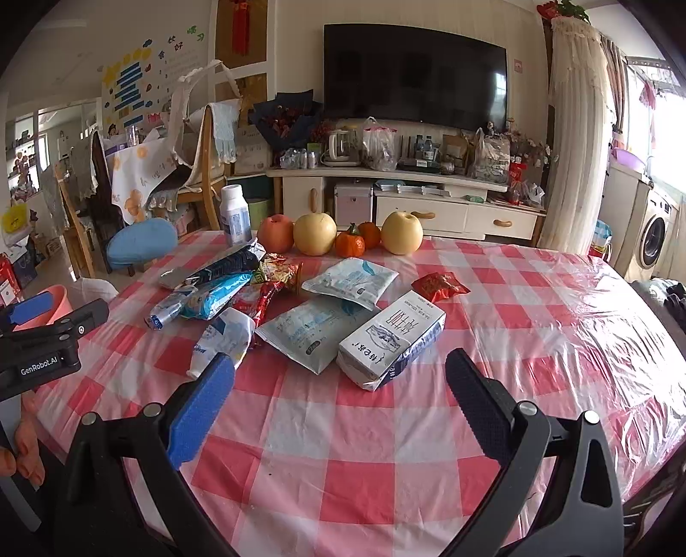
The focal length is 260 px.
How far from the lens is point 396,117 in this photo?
1397 millimetres

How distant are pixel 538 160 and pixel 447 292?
1.645m

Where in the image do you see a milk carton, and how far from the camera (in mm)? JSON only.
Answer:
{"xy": [392, 339], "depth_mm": 260}

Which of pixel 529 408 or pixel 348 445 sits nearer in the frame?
pixel 529 408

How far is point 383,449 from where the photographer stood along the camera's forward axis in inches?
7.39

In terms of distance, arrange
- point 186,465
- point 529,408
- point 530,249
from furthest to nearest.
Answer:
point 530,249, point 186,465, point 529,408

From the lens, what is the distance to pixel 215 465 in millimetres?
165

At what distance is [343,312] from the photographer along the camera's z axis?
317 mm

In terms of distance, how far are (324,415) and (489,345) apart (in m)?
0.215

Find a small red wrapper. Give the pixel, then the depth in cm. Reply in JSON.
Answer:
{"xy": [439, 285], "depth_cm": 36.2}

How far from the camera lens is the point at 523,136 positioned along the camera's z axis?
51.61 inches

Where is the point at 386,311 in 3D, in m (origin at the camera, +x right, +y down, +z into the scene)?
(0.054, 0.036, 0.290)

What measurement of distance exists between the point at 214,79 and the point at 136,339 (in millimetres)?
1962

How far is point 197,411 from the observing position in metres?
0.072

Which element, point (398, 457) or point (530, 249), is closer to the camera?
point (398, 457)

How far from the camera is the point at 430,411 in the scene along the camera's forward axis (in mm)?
217

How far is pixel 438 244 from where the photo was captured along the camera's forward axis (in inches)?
20.83

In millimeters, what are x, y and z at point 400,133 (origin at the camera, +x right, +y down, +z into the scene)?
(401, -949, 1484)

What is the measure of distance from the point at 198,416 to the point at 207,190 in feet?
4.984
